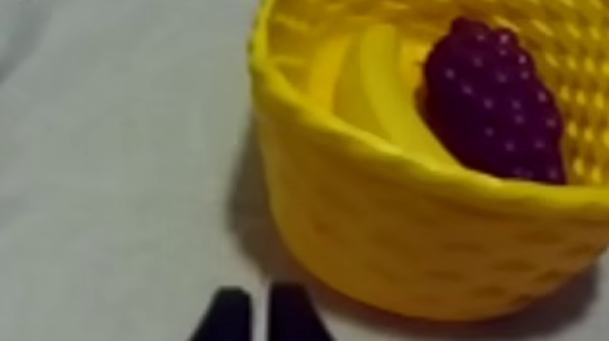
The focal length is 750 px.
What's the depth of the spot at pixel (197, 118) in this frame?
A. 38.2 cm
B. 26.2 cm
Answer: A
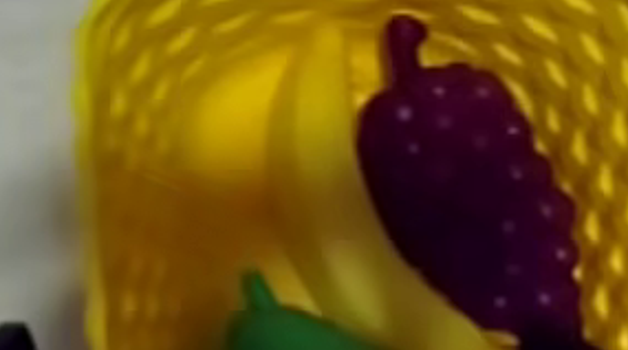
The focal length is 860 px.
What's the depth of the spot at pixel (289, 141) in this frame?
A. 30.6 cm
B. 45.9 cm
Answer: A
